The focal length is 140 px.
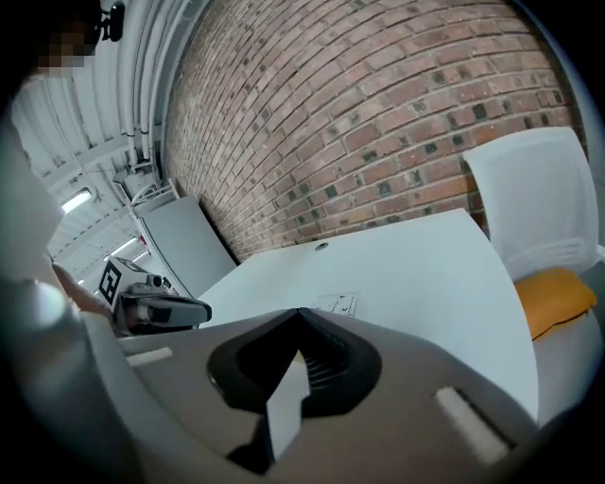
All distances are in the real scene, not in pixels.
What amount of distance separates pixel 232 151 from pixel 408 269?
0.908 m

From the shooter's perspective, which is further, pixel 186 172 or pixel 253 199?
pixel 186 172

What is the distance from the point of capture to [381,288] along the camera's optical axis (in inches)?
9.23

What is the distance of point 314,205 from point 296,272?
283 millimetres

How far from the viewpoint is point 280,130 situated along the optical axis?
1.546 ft

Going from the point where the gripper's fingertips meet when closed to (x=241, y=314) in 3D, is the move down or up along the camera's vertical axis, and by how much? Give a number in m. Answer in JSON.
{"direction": "down", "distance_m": 0.177}

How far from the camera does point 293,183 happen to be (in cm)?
57.4

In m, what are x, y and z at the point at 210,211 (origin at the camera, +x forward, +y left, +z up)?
(1.205, 0.871, 0.276)

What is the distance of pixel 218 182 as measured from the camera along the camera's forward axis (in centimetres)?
88.7

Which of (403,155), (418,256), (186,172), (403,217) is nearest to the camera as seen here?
(418,256)

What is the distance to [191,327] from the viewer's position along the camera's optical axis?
0.478ft

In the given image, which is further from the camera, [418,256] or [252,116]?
[252,116]

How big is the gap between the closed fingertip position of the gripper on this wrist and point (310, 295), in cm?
23.5

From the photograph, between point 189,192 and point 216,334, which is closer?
point 216,334

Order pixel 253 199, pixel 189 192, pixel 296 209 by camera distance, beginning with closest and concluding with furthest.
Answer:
1. pixel 296 209
2. pixel 253 199
3. pixel 189 192

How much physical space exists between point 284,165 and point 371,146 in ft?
1.125

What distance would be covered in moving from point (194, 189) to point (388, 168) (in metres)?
1.626

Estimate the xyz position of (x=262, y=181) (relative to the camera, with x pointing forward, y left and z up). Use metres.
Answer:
(0.659, 0.196, 0.292)

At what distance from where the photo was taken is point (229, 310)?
452 mm

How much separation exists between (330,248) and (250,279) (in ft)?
1.285

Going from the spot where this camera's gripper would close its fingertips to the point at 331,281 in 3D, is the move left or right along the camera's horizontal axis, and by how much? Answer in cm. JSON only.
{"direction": "right", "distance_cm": 7.8}

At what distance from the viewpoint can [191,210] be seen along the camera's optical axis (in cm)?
108.1

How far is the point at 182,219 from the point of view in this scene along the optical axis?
1.023 m

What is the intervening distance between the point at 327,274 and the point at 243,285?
1.413 feet

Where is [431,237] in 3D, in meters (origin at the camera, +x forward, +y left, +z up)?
(0.260, -0.294, 0.006)

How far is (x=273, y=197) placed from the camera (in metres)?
0.676

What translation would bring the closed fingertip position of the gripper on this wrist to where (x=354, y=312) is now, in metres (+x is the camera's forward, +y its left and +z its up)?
(0.107, -0.094, -0.066)
